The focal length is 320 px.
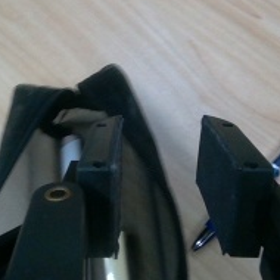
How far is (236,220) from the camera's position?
0.08 m

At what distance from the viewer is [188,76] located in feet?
0.80

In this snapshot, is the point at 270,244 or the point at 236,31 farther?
the point at 236,31

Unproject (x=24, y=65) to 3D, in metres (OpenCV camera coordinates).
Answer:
(-0.093, -0.060, 0.253)

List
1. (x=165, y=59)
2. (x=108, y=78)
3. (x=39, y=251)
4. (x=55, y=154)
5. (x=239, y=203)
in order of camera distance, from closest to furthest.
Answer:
(x=39, y=251), (x=239, y=203), (x=108, y=78), (x=55, y=154), (x=165, y=59)

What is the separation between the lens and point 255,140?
0.22m

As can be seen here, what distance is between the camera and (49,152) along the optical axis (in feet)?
0.74

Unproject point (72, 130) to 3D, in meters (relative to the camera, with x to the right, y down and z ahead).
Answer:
(-0.049, -0.007, 0.230)

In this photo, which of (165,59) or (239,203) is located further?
(165,59)

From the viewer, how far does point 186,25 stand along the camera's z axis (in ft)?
0.86

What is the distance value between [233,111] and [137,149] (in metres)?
0.12

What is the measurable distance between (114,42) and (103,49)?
11mm

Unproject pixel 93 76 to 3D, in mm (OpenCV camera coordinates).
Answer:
(-26, -36, 177)

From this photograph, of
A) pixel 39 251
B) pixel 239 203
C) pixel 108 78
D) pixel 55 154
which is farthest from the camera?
pixel 55 154

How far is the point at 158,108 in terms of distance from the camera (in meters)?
0.24

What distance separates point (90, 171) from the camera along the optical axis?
0.07 meters

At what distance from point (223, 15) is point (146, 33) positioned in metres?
0.07

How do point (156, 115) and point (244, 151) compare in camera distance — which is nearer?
point (244, 151)

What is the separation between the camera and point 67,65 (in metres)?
0.25

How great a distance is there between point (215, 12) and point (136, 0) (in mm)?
69

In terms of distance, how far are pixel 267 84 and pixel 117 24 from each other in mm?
129

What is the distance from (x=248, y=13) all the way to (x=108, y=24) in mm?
117

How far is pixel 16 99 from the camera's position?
17.3 cm
